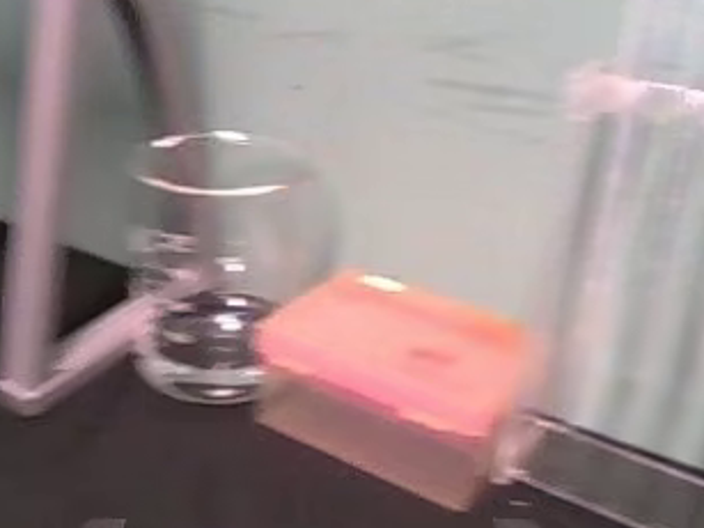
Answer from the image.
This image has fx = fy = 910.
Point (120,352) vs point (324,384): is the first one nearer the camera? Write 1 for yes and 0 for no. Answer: 0
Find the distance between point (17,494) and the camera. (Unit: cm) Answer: 37.9
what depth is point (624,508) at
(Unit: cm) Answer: 40.7
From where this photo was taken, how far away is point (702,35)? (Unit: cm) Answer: 37.5
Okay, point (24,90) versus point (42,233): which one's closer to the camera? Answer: point (42,233)
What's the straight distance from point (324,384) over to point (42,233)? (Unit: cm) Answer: 14.8
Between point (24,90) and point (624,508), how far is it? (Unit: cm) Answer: 44.4
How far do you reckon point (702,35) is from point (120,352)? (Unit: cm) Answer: 31.7
